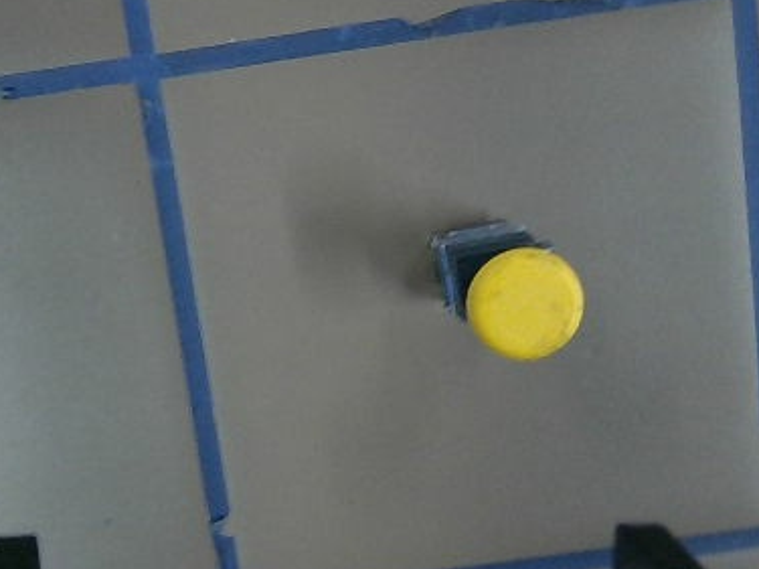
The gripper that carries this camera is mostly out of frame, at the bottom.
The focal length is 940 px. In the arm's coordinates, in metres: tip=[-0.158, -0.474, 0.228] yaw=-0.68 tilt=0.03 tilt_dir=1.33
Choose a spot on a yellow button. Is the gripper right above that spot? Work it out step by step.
Yellow button: pixel (527, 294)
Where the gripper would land: (288, 302)
Gap right in the picture ~ 0.078 m
Gap up in the picture ~ 0.014 m
Picture right, in the arm's axes = (cos(yaw), sin(yaw)) = (cos(-0.68), sin(-0.68)) = (0.778, -0.629)
Picture up, in the arm's axes = (-sin(yaw), cos(yaw)) = (0.629, 0.778)
Move = gap right * picture right + gap up * picture up = 0.078 * (0.778, -0.629) + 0.014 * (0.629, 0.778) = (0.069, -0.038) m
New position = tip + move = (-0.158, -0.474) + (0.069, -0.038) = (-0.089, -0.512) m
Length of the move = sqrt(0.069**2 + (-0.038)**2) = 0.079 m
Lined up (within 0.02 m)? 0.079 >= 0.02, so no
